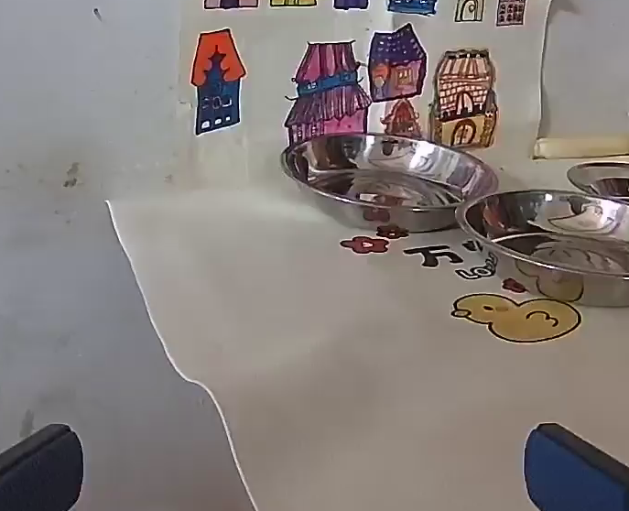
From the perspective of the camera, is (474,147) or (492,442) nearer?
(492,442)

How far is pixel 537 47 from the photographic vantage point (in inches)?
25.65

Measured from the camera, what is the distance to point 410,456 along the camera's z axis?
0.247 metres

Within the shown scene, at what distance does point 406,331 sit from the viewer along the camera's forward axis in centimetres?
34.1

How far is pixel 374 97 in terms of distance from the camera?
23.16 inches

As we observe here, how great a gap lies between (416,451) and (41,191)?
0.364 metres

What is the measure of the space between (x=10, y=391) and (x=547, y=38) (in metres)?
0.613

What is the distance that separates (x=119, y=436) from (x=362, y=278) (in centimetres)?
31.2

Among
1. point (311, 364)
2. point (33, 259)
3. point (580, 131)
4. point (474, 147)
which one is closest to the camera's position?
point (311, 364)

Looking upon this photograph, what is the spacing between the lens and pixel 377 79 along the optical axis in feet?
1.911

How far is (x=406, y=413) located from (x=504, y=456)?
0.149ft

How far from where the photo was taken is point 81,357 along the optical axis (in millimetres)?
547

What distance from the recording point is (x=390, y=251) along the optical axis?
1.464 feet

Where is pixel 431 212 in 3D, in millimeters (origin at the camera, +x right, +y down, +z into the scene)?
(80, -29, 466)

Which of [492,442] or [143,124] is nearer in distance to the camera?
[492,442]

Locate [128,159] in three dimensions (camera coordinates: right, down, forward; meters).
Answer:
(-0.143, -0.074, 0.512)

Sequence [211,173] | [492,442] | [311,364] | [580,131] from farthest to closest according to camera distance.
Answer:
[580,131] > [211,173] > [311,364] > [492,442]

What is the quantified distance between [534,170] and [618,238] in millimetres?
206

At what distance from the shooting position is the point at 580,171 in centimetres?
57.7

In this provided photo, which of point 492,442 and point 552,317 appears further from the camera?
point 552,317

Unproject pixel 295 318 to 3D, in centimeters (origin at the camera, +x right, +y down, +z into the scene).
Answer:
(-1.0, 3.2, 35.3)

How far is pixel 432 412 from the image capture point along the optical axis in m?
0.274

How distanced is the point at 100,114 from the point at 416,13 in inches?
11.32
